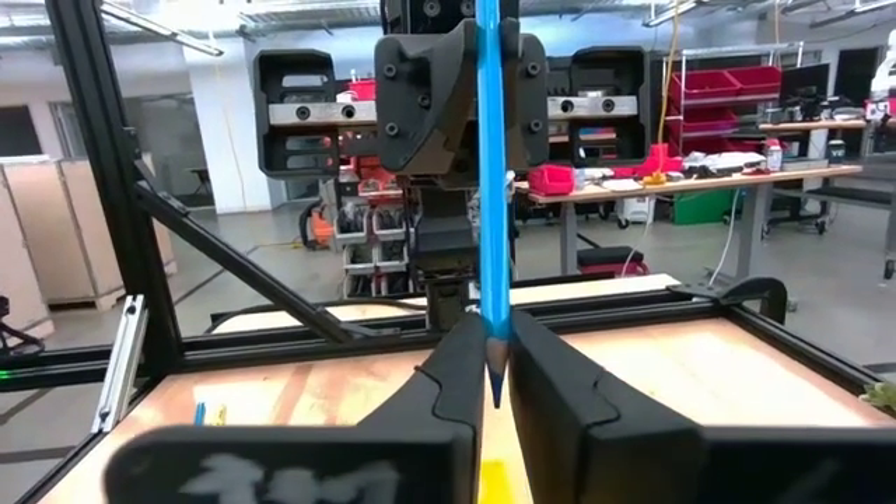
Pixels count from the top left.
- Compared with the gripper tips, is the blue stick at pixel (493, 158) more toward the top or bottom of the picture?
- Top
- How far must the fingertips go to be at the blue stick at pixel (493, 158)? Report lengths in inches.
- Approximately 1.6 inches
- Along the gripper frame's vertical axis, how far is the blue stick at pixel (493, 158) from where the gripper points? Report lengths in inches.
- Up: 1.5 inches
